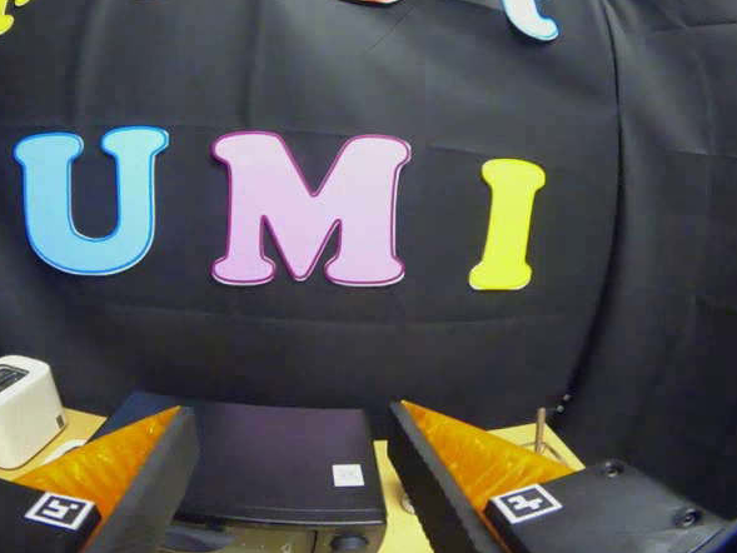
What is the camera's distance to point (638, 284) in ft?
2.753

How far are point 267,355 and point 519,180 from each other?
25.82 inches

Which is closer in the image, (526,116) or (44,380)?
(44,380)

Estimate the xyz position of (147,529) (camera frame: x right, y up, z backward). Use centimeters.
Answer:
(-5.1, -7.7, -7.3)

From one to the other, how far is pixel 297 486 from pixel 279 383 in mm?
474

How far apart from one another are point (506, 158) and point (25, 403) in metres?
1.015

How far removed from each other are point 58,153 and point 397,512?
3.036ft

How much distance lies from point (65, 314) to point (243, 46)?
70.8 centimetres

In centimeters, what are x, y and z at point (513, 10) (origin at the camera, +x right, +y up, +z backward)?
(35.6, 64.2, -67.5)

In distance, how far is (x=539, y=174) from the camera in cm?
80.0

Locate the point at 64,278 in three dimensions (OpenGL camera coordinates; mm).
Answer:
(-596, -18, -652)

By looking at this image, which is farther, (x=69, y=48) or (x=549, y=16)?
(x=549, y=16)

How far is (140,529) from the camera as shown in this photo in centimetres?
6.9

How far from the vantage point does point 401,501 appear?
539 millimetres

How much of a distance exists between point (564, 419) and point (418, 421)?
3.679ft

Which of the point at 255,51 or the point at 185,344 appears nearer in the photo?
the point at 255,51

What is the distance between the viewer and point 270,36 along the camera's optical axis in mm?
610

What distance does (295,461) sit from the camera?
0.389 meters

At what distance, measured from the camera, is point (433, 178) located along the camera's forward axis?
2.480 feet

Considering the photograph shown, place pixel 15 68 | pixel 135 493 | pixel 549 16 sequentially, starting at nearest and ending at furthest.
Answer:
1. pixel 135 493
2. pixel 15 68
3. pixel 549 16

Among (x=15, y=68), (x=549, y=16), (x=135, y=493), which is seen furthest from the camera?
(x=549, y=16)

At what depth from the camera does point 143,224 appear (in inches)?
26.16

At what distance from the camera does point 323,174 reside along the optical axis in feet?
2.341
